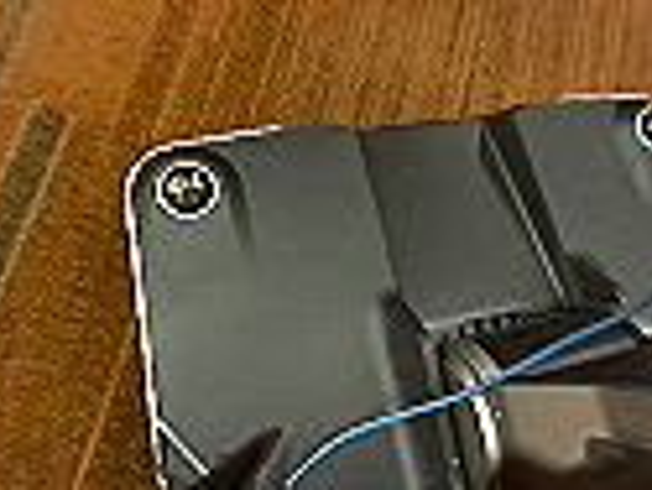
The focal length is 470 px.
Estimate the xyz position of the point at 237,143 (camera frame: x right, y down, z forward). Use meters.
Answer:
(-0.085, -0.099, 0.468)

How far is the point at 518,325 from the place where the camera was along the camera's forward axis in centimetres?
40.7

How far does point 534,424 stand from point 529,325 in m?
0.10

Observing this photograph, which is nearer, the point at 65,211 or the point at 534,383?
the point at 534,383

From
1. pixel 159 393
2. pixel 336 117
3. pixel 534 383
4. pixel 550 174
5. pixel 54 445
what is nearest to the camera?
pixel 534 383

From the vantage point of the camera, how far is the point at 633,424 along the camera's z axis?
0.23 meters

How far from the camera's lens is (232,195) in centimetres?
45.5

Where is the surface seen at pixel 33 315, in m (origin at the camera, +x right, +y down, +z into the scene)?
(-0.391, 0.095, 0.667)

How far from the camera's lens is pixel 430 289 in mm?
478

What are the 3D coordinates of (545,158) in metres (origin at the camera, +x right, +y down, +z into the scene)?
(0.249, -0.098, 0.521)

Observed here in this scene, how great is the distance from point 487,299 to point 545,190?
0.14 meters

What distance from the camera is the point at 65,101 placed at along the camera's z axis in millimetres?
731

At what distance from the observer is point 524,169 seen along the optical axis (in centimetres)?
52.6

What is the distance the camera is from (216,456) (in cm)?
39.1

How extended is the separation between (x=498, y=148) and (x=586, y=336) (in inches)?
10.72

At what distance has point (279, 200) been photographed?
18.12 inches

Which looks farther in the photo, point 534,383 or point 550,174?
point 550,174

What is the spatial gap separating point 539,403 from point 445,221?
246 millimetres

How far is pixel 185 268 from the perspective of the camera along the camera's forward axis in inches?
16.97

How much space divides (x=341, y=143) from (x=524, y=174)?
0.22m

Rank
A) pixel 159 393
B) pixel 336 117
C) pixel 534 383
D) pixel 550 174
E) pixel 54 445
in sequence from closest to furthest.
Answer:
pixel 534 383, pixel 159 393, pixel 550 174, pixel 54 445, pixel 336 117

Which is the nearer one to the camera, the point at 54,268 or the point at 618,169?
the point at 618,169

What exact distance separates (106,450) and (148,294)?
1.167 feet
